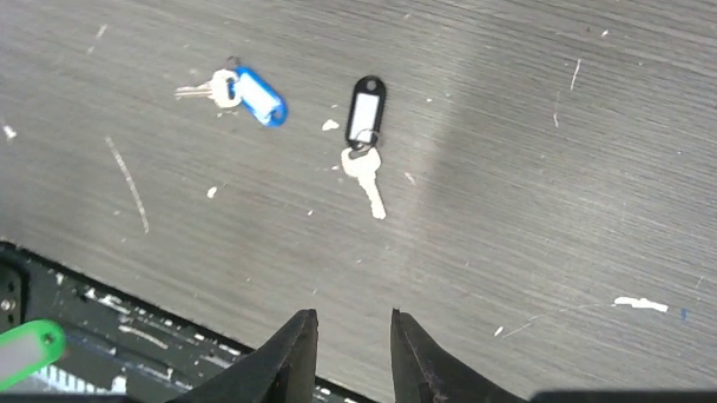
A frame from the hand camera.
### whats the distance gripper tips -> the green tag
A rough figure will do.
about 0.14m

